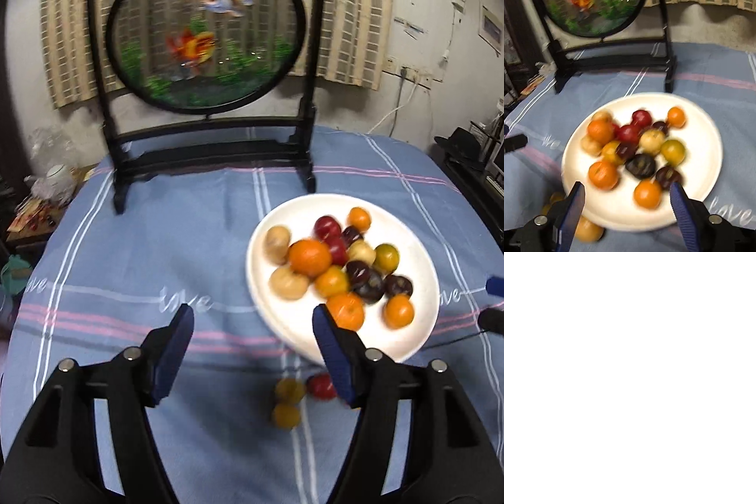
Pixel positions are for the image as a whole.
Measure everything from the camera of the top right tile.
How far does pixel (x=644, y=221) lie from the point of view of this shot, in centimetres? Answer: ~20.7 cm
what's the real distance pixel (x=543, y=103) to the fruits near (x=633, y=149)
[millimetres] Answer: ~369 mm
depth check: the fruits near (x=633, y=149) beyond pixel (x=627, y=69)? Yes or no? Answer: no
